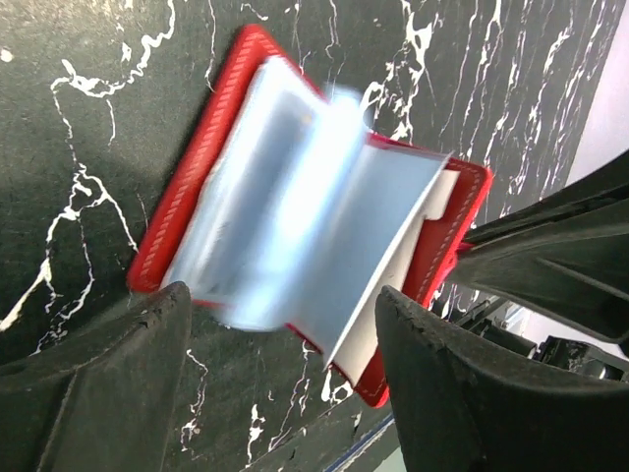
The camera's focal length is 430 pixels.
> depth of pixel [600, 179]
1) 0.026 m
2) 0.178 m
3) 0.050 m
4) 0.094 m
2) 0.178 m
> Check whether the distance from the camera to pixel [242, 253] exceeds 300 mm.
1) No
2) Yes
1) No
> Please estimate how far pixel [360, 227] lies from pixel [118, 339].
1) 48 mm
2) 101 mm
2) 101 mm
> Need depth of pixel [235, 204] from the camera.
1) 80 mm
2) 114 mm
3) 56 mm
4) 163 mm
4) 163 mm
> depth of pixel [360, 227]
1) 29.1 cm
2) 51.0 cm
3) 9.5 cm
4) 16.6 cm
4) 16.6 cm
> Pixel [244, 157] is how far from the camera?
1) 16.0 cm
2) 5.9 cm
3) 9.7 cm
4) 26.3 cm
1) 16.0 cm
